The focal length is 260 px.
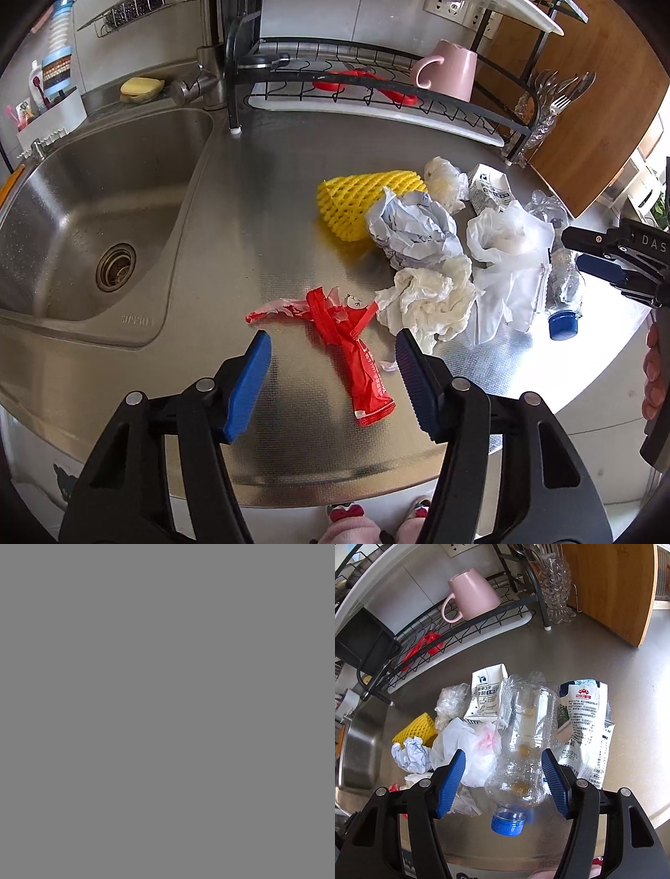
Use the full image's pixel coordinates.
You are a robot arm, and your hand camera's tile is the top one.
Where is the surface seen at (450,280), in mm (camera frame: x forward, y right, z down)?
(149, 71, 6)

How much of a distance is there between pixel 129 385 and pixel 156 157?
0.44 m

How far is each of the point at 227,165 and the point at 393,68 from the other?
37.3 centimetres

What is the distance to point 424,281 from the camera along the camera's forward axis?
0.491ft

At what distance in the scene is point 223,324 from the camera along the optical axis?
149 millimetres

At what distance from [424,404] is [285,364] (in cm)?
9.4

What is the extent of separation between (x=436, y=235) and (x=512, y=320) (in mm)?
90

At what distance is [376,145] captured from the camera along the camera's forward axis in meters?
0.27

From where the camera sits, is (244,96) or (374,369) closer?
(374,369)

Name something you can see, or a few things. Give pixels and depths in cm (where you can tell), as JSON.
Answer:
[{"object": "sink", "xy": [96, 218]}, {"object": "yellow foam net", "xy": [360, 201]}, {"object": "red wrapper", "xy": [352, 348], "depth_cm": 13.3}, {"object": "dish rack", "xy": [377, 100], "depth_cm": 25.5}]

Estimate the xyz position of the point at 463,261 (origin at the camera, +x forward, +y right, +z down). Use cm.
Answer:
(14.6, 7.9, -0.5)

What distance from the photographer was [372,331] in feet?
0.53

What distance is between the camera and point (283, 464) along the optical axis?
0.11m

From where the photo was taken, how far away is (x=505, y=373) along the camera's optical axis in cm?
15.6

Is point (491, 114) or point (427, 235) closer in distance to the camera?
point (427, 235)

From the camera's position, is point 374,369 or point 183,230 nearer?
point 374,369

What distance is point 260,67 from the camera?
15.6cm

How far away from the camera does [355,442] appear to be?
125 mm
